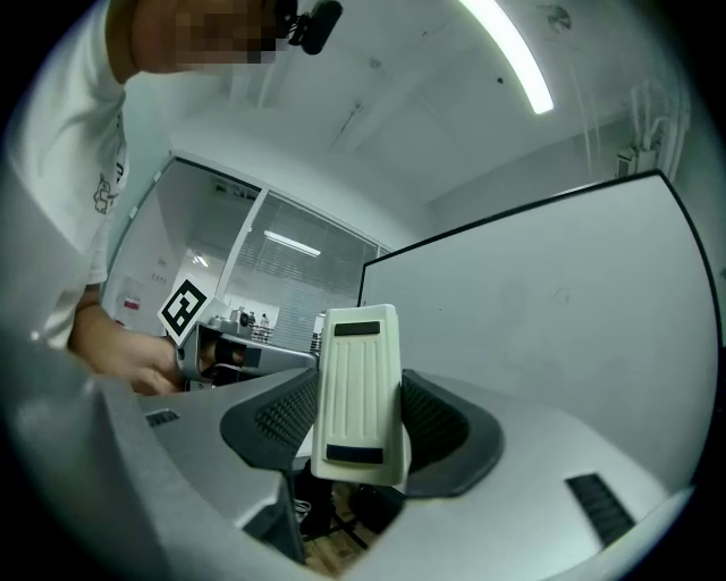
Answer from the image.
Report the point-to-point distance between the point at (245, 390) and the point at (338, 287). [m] 1.50 m
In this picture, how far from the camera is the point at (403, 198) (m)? 2.35 m
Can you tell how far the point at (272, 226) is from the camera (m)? 1.26 m
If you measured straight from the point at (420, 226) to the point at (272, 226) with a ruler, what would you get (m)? 2.09 m
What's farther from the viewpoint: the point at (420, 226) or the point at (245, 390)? the point at (420, 226)
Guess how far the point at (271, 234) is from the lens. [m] 1.25 m
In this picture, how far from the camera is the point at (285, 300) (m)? 1.26 m
